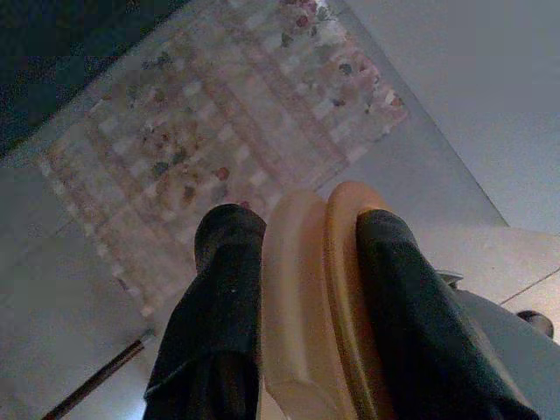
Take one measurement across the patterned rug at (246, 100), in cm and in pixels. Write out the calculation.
Real size ≈ 63.6 cm
Opposite edges: (83, 224), (344, 28)
Size in pixels = √((344 − 83)² + (224 − 28)²) = 326 px
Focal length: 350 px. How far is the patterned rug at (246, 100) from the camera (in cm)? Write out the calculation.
Depth = focal length × real size ÷ size in pixels = 350 × 63.6 ÷ 326 = 68.3 cm
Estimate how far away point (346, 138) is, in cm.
63.8
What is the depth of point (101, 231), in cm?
71.4
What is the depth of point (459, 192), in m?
0.617
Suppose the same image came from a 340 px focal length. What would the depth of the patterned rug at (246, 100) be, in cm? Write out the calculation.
Depth = focal length × real size ÷ size in pixels = 340 × 63.6 ÷ 326 = 66.3 cm
